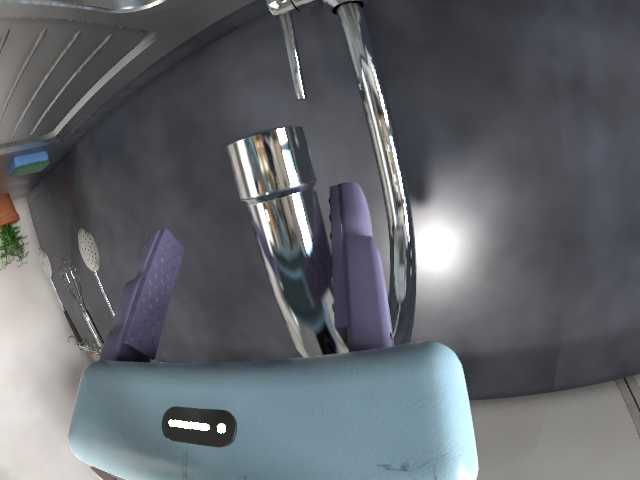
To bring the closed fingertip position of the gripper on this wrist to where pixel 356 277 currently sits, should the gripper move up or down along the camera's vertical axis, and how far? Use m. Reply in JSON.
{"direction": "down", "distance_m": 0.024}

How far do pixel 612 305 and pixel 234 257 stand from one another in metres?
0.58

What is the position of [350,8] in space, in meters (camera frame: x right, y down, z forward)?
(0.026, -0.199, 0.221)

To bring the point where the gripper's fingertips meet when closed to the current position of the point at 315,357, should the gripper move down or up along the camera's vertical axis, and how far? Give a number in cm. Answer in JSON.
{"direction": "down", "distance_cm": 3.8}

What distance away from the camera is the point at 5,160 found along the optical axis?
0.42 meters

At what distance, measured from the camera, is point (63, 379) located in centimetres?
86.5

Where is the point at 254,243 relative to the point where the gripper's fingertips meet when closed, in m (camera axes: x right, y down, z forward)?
(-0.103, 0.019, 0.353)

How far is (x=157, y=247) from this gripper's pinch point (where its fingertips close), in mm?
74

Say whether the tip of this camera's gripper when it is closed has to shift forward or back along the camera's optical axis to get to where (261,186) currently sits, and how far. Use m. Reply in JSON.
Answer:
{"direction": "back", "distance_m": 0.031}

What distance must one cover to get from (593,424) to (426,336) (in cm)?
30.2

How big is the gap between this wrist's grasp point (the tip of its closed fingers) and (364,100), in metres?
0.17

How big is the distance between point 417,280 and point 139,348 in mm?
355

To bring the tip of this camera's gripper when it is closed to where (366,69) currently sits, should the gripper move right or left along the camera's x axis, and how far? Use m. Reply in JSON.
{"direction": "right", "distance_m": 0.034}

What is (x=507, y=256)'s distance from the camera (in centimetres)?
34.2

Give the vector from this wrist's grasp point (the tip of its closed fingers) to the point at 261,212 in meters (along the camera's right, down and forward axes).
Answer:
(-0.022, 0.006, -0.027)

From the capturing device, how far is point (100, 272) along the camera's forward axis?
0.70 m

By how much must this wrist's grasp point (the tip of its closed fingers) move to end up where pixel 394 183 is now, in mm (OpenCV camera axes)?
(58, -34, 143)

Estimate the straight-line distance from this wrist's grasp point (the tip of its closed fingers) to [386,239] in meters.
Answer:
0.29

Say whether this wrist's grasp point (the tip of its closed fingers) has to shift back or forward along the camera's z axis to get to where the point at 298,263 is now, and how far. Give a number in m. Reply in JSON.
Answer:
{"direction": "back", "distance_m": 0.024}

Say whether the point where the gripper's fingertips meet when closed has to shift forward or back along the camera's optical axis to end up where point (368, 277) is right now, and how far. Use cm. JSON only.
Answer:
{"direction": "back", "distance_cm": 3.6}
